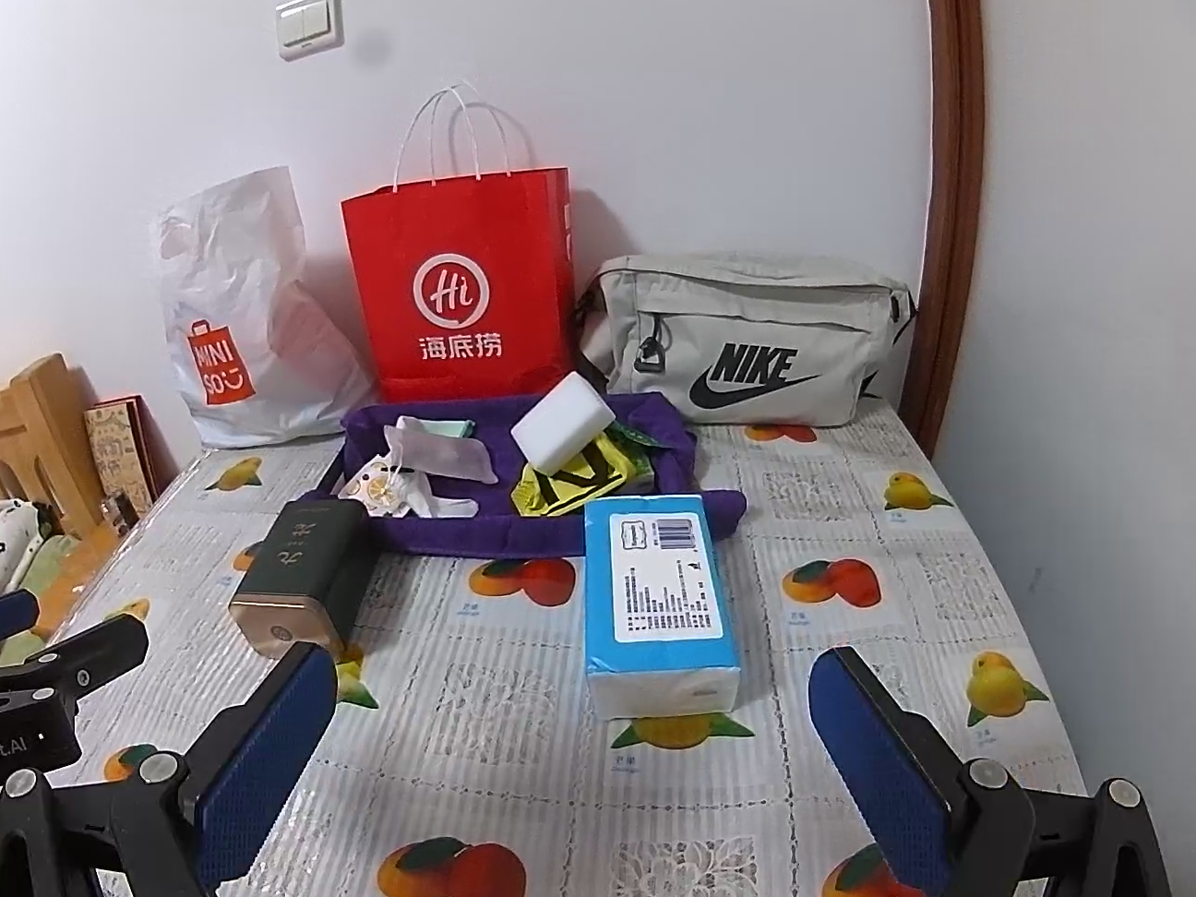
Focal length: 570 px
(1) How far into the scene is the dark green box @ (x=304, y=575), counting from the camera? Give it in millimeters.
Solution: 368 mm
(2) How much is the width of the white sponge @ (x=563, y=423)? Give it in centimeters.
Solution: 5.8 cm
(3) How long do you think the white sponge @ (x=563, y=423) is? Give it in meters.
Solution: 0.084 m
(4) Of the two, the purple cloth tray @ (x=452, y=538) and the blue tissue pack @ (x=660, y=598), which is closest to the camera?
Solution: the blue tissue pack
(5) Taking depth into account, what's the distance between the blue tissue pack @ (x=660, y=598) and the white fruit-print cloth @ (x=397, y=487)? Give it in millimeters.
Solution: 271 mm
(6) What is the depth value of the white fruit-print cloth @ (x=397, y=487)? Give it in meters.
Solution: 0.497 m
